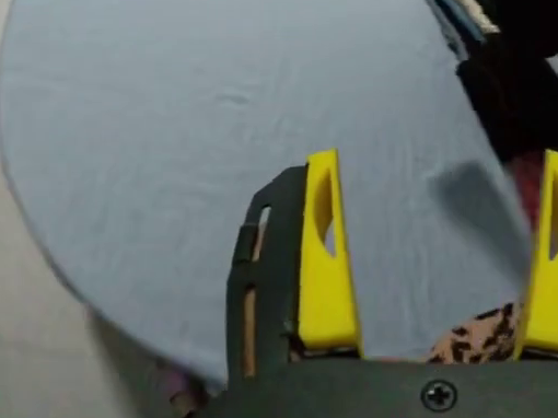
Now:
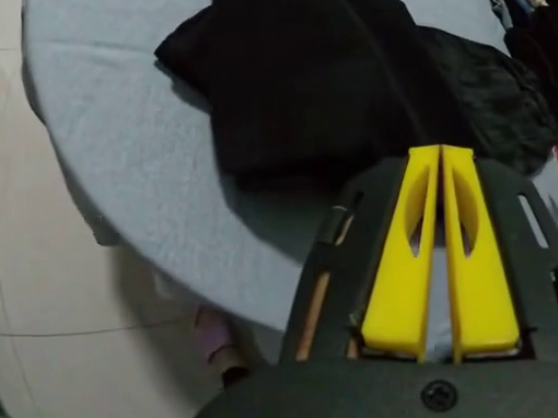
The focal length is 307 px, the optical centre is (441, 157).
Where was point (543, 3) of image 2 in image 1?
[494, 30]
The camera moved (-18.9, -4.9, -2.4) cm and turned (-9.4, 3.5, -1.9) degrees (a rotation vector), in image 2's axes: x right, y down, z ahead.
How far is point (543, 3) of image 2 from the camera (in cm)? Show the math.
In image 1: (494, 30)
Lens distortion: too large to triangulate
Depth ≈ 84.9 cm
